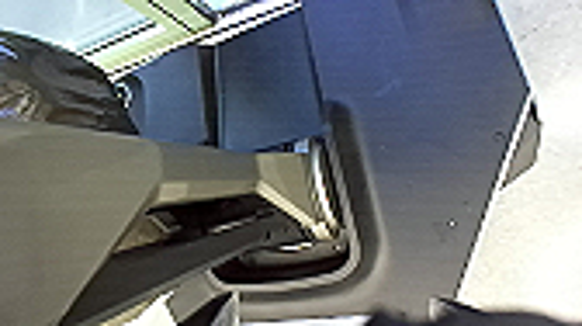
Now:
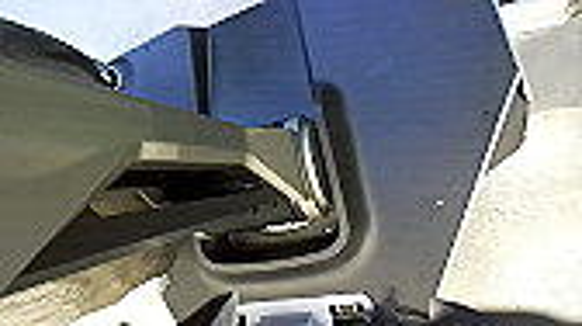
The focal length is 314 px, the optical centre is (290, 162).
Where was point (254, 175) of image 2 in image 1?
[268, 202]
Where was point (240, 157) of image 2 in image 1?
[253, 186]
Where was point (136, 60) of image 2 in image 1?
[146, 78]
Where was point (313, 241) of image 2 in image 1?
[325, 259]
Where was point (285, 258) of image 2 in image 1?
[297, 279]
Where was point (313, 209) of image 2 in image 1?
[323, 231]
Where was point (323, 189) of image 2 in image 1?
[334, 210]
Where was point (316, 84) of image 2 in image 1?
[326, 103]
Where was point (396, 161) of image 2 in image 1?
[407, 181]
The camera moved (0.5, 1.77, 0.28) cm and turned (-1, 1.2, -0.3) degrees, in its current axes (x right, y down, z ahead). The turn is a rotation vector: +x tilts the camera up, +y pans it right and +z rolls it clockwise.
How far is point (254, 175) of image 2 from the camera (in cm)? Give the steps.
Match in image 1: (268, 202)
Lens distortion: small
Corrected for the turn = (268, 202) rotated by (1, -1.2, 0.3) degrees = (261, 196)
Shift in y = 196 − 175 = 21 px
Pixels from centre = 196 − 162 = 34 px
Depth = (focal length × move down − pixels from centre × move ahead) ÷ shift = (314 × 1.77 − 34 × 0.28) ÷ 21 = (555.78 − 9.52) ÷ 21 = 546.26 ÷ 21 = 26.0 cm
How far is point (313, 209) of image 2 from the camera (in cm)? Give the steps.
Match in image 1: (323, 231)
Lens distortion: small
Corrected for the turn = (323, 231) rotated by (1, -1.2, 0.3) degrees = (316, 225)
Shift in y = 225 − 209 = 16 px
Pixels from centre = 225 − 162 = 63 px
Depth = (focal length × move down − pixels from centre × move ahead) ÷ shift = (314 × 1.77 − 63 × 0.28) ÷ 16 = (555.78 − 17.64) ÷ 16 = 538.14 ÷ 16 = 33.6 cm
